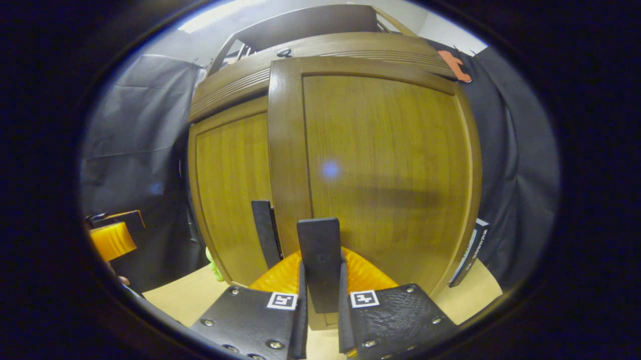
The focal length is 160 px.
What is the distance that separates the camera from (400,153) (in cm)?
16.3

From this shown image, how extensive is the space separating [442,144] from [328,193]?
0.536ft

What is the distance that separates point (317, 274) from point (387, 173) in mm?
136

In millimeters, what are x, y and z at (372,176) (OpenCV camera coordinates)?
(56, -9, 168)

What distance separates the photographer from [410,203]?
0.560ft

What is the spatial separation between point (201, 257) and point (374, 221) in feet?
3.018

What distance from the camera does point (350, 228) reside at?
0.174m

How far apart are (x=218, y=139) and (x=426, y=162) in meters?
0.337

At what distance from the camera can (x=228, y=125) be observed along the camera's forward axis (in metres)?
0.237

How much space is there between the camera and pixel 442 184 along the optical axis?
0.542 feet

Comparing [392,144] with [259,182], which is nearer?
[392,144]

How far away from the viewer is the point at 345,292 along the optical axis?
0.073m

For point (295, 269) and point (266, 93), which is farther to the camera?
point (266, 93)

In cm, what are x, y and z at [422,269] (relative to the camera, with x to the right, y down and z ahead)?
(16.0, 15.4, 18.3)

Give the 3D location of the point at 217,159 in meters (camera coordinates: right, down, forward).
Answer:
(-0.195, -0.052, 0.253)

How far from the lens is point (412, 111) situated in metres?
0.153

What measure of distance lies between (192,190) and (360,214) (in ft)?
1.181

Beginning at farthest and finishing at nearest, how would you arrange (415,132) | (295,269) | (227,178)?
(227,178) → (415,132) → (295,269)

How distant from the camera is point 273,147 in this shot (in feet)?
0.513

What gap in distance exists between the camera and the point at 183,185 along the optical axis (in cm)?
56.2

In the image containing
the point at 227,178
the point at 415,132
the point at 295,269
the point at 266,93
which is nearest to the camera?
the point at 295,269

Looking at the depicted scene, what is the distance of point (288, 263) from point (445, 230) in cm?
21.7
